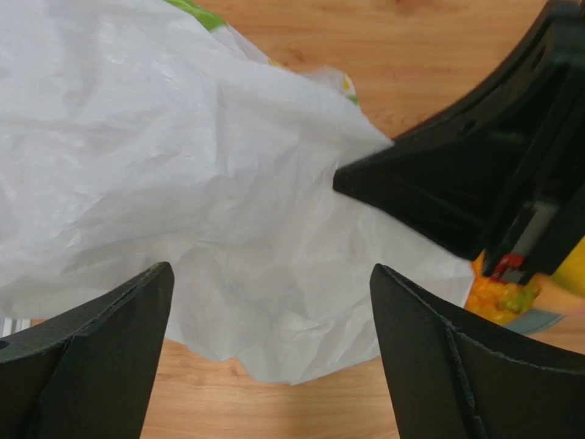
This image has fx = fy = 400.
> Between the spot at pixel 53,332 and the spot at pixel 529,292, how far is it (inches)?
about 14 inches
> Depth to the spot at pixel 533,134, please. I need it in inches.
about 6 inches
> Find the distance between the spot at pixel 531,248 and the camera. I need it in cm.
about 16 centimetres
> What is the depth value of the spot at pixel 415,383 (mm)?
about 106 millimetres
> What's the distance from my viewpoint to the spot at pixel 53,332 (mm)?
about 80 millimetres
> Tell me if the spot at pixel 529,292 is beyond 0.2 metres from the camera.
yes
